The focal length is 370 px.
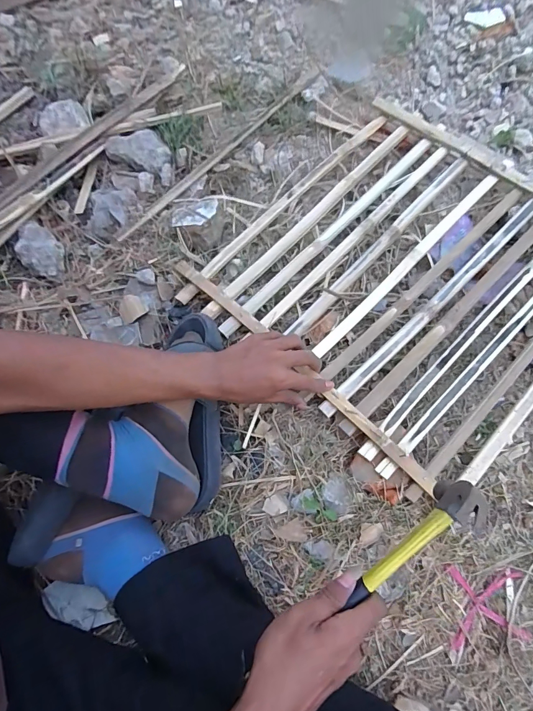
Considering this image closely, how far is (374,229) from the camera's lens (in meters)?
0.61

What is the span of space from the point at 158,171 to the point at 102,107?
191 mm

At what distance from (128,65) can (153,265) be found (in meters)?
0.48

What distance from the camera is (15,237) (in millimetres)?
667

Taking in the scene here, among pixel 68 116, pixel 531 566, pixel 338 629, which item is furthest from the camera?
pixel 68 116

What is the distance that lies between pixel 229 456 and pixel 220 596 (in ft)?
0.55

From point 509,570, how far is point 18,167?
0.97 m

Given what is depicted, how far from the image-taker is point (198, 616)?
350 mm

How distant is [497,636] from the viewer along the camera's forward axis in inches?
13.74

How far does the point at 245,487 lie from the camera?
17.98 inches

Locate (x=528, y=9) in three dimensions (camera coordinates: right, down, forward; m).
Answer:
(0.502, -0.631, 0.802)

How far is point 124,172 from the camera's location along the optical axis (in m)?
0.73

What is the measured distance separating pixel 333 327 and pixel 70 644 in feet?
1.58

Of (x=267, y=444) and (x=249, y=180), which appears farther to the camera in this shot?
(x=249, y=180)

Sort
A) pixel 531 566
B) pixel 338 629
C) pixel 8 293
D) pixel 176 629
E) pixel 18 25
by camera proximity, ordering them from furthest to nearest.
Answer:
1. pixel 18 25
2. pixel 8 293
3. pixel 531 566
4. pixel 176 629
5. pixel 338 629

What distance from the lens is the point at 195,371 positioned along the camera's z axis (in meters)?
0.42

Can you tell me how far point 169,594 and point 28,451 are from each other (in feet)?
0.71

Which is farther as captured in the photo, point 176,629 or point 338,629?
point 176,629

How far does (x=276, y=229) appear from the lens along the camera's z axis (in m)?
0.63

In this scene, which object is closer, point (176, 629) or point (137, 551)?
point (176, 629)

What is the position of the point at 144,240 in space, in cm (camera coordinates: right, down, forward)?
(-19.3, -16.9, 65.8)

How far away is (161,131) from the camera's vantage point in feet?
2.40

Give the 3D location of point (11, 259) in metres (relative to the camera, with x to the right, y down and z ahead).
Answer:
(-0.419, -0.142, 0.684)
